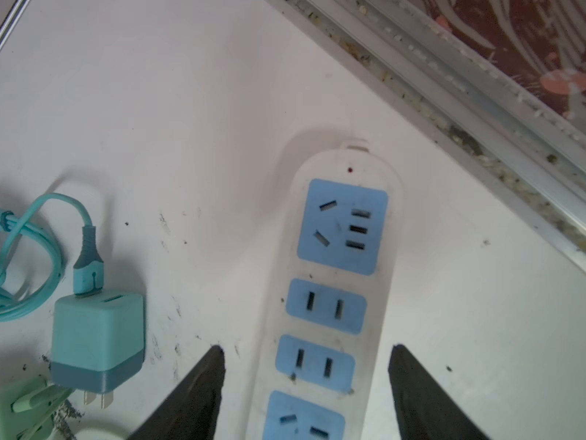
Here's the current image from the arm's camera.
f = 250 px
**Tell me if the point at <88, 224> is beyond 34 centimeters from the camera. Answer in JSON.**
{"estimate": false}

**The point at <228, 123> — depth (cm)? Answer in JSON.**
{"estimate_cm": 15.1}

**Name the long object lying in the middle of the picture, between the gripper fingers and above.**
A power strip

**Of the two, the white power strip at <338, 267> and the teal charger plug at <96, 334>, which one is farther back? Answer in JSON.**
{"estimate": "teal charger plug"}

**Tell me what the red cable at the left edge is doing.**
The cable at the left edge is teal, not red, and it lies coiled on the white surface.

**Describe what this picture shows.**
Two dark gripper fingers reach in over a white surface holding a power strip with blue socket panels, a teal charger with a coiled cable and a green object, with a metal rail at the upper right.

